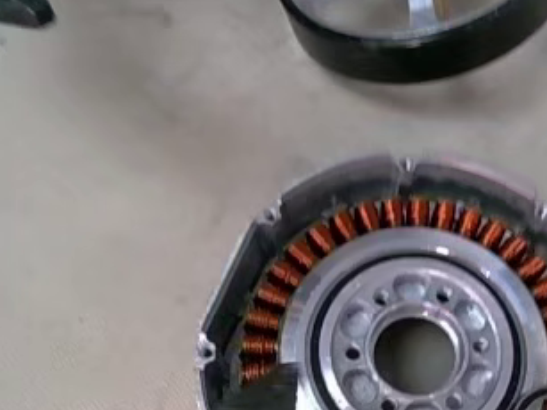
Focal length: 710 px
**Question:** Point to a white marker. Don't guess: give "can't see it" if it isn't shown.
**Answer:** can't see it

**Question:** The spot at pixel (x=24, y=236) is how far from the camera? Answer in a sentence.
**Answer:** The camera depth at the spot at pixel (x=24, y=236) is 0.19 meters.

**Question:** Compared with the spot at pixel (x=394, y=355), is the spot at pixel (x=97, y=18) closer to the camera?
**Answer:** No

**Question:** Find the distance between the housing at (x=410, y=359) and the camera. Answer in a sentence. Don't guess: give "can't see it" if it isn't shown.
**Answer:** The camera is separated from the housing at (x=410, y=359) by 0.15 meters.

